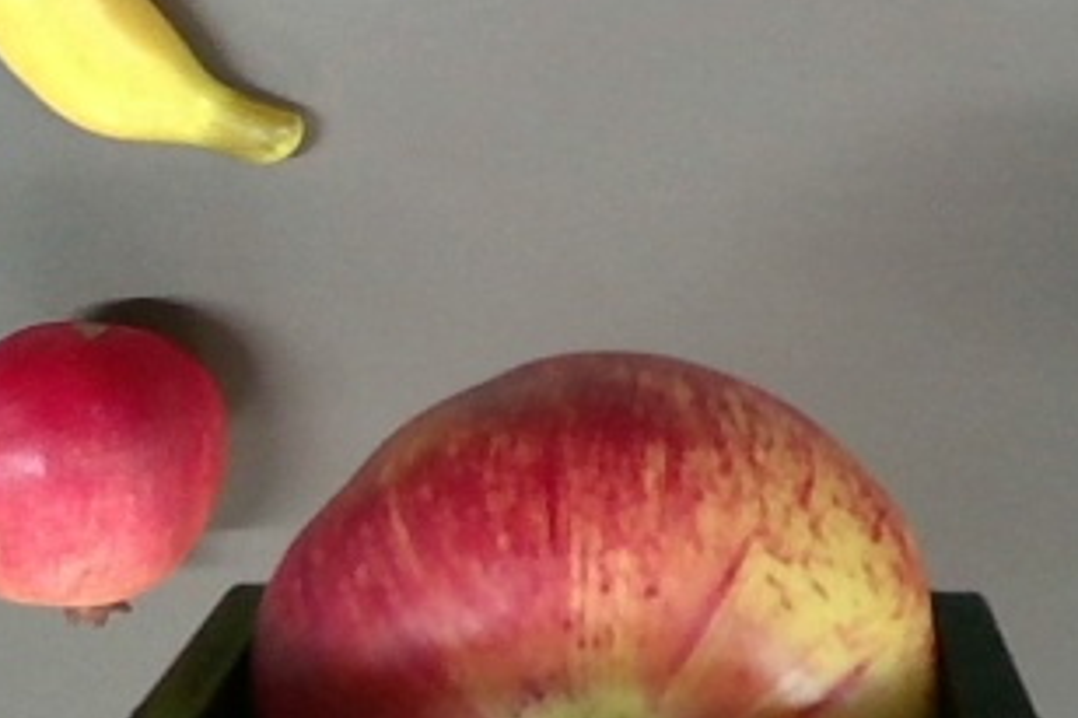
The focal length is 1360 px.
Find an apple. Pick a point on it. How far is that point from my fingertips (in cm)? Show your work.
Where the fingertips would meet: pixel (605, 686), depth ≈ 16.4 cm
Apple: pixel (596, 646), depth ≈ 12.3 cm
Forward = object depth - fingertip depth = 12.3 - 16.4 = -4.1 cm
Right of the fingertips ≈ 0.2 cm
Down from the fingertips ≈ -1.9 cm
Distance = sqrt(forward^2 + right^2 + down^2) = sqrt((-4.1)^2 + 0.2^2 + (-1.9)^2) = 4.5 cm
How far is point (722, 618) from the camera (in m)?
0.125
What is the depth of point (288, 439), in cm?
41.4
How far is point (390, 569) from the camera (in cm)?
12.8
